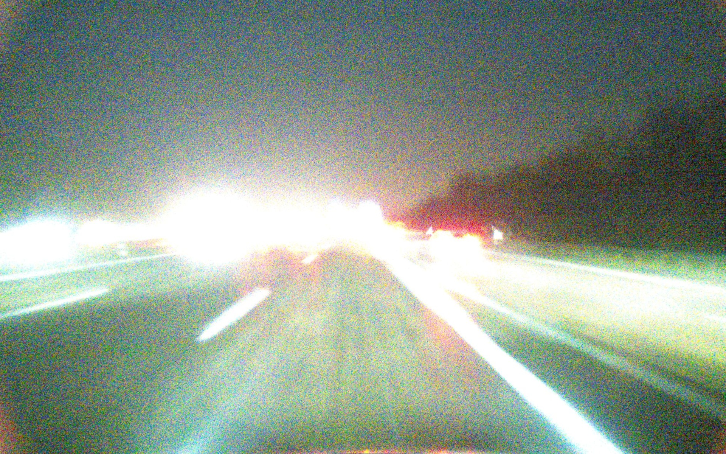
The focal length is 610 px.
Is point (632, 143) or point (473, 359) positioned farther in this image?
point (632, 143)

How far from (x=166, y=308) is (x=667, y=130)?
42.3m

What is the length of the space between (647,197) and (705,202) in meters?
5.08

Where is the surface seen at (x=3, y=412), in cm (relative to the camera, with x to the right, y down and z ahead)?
(-297, 146, 496)

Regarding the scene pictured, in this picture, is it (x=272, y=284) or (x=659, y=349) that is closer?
(x=659, y=349)

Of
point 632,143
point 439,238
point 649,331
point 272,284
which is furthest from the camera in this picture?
point 632,143

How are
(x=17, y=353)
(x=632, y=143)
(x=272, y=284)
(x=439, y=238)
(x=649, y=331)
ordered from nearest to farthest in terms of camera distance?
(x=17, y=353)
(x=649, y=331)
(x=272, y=284)
(x=439, y=238)
(x=632, y=143)

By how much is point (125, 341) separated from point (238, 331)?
1540 millimetres

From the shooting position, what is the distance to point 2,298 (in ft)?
38.9

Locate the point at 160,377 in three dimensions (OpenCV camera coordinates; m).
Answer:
(-2.06, 1.46, 6.04)

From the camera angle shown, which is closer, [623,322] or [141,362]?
[141,362]

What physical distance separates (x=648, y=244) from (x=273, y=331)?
109ft

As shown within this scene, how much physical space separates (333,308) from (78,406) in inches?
246

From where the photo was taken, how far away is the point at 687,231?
3525 centimetres

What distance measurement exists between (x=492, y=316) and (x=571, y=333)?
1.71 m

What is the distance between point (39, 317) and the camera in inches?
386

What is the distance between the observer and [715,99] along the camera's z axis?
92.7 feet

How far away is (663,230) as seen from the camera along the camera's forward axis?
3578 centimetres

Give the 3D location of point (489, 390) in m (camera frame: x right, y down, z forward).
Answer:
(1.11, 1.47, 5.62)

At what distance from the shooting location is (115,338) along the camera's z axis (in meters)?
8.03

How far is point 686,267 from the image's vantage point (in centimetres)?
2417

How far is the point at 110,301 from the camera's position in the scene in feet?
39.1

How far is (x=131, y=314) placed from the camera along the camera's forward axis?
401 inches
